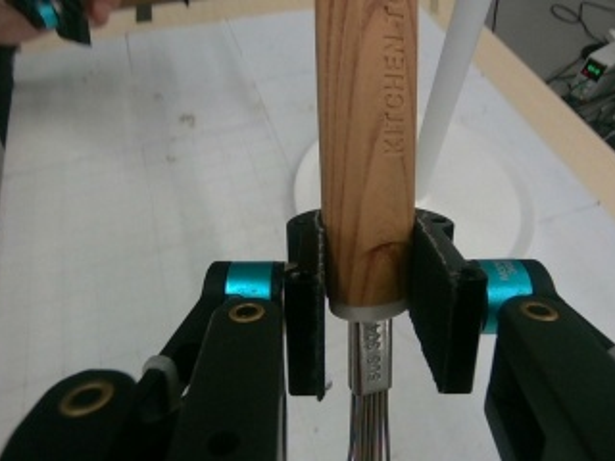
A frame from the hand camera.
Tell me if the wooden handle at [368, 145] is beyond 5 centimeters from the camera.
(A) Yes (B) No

A

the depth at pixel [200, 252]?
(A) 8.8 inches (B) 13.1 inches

B

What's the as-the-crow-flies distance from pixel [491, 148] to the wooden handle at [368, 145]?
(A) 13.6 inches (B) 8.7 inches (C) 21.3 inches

A

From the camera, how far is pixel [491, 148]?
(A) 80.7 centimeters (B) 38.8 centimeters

B

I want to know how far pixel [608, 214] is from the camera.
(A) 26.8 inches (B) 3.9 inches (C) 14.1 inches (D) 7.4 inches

C

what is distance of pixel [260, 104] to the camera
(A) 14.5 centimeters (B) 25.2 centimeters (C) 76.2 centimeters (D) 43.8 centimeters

D

